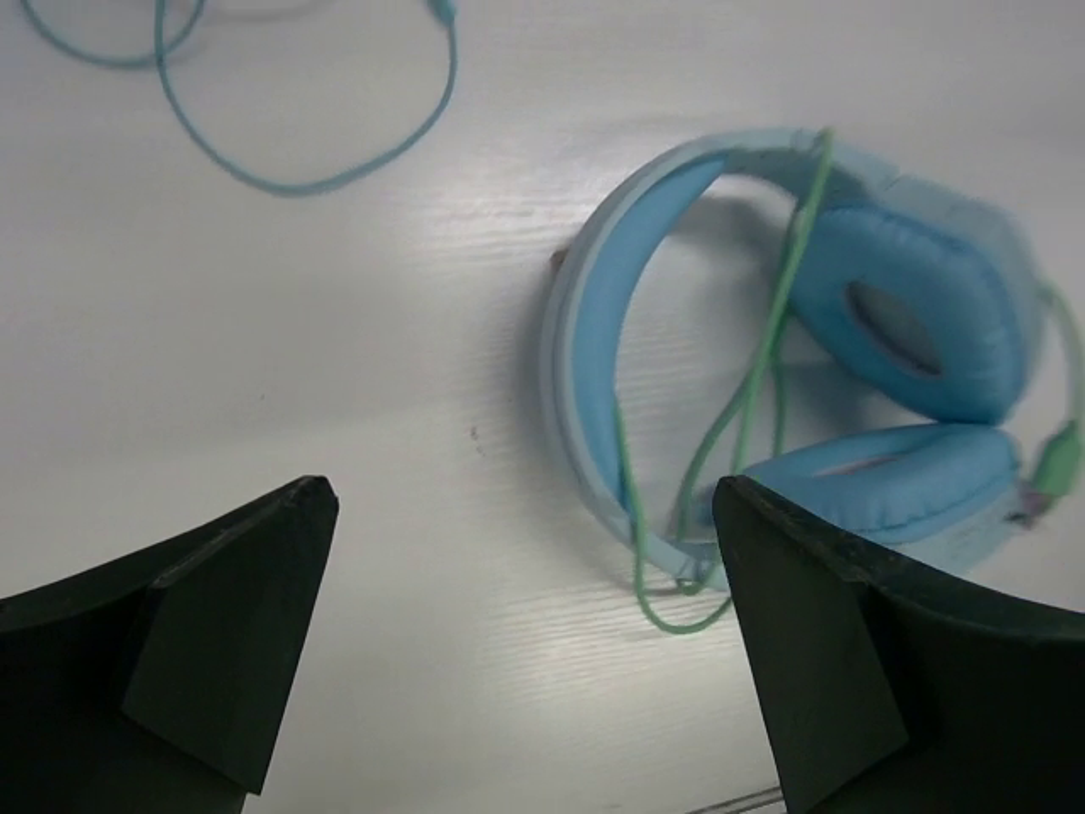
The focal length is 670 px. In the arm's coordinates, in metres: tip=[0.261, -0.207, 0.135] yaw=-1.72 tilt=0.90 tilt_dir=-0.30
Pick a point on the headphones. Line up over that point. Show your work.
Headphones: pixel (909, 275)
Going straight down, the gripper lands at: (472, 454)
Error right in the image ≈ 0.156 m
Error up in the image ≈ 0.068 m
Image right, in the arm's axes = (cos(yaw), sin(yaw)) = (cos(-1.72), sin(-1.72)) = (-0.149, -0.989)
Image up, in the arm's axes = (-sin(yaw), cos(yaw)) = (0.989, -0.149)
Move = error right · image right + error up · image up = 0.156 · (-0.149, -0.989) + 0.068 · (0.989, -0.149) = (0.044, -0.164) m
Target = tip + move = (0.261, -0.207) + (0.044, -0.164) = (0.305, -0.371) m
Distance to move = √(0.044² + (-0.164)²) = 0.170 m
Lined up to begin with (within 0.02 m)? 0.170 ≥ 0.02, so no
